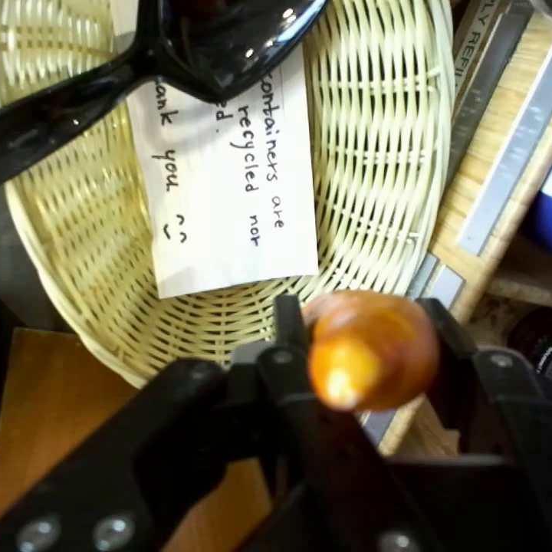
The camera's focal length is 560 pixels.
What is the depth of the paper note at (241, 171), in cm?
24.5
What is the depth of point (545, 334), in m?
0.297
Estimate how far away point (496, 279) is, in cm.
23.5
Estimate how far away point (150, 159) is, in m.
0.244
